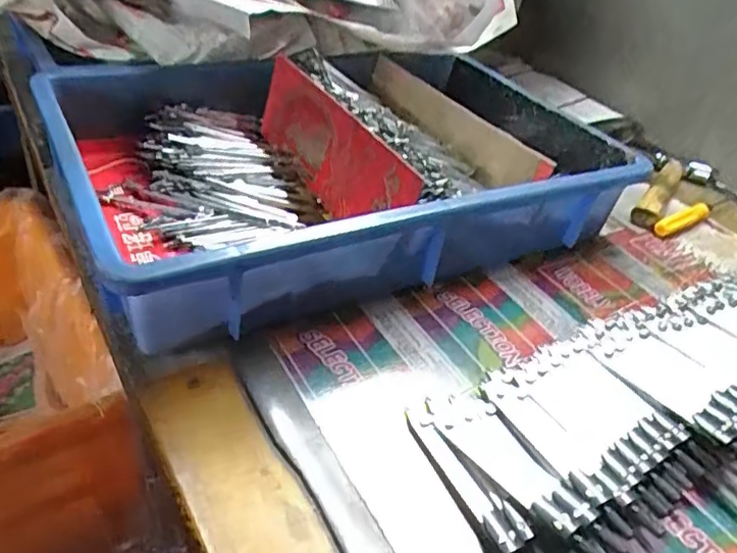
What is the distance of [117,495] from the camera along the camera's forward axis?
0.55 m

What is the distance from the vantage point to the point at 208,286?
340mm

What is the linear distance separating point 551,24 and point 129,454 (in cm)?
66.1

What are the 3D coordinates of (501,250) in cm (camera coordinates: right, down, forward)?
(10.2, -2.0, 47.9)

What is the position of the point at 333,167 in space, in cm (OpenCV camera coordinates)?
(-2.8, -8.7, 49.1)

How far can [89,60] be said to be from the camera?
20.81 inches

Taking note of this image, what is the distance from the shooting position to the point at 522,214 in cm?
45.3

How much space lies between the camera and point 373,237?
38.8 cm

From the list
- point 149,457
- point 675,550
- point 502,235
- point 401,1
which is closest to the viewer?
point 675,550

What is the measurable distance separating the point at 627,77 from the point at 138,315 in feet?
2.05

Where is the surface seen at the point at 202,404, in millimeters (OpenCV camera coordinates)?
(-94, 72, 346)

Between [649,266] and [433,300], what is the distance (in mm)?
205

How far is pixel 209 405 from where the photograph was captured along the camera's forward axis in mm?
347

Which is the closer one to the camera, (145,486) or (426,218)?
(426,218)

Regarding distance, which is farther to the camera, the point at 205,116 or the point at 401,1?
the point at 401,1

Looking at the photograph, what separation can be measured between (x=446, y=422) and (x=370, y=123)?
0.799 feet

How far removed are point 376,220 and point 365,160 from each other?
102 millimetres

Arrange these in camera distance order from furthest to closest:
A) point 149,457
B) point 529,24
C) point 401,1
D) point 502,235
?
point 529,24 > point 401,1 > point 149,457 > point 502,235

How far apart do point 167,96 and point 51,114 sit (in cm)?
11.4

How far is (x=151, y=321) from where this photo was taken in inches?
13.64

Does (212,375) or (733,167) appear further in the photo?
(733,167)

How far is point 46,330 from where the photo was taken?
635 mm

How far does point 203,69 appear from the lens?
51.7 cm
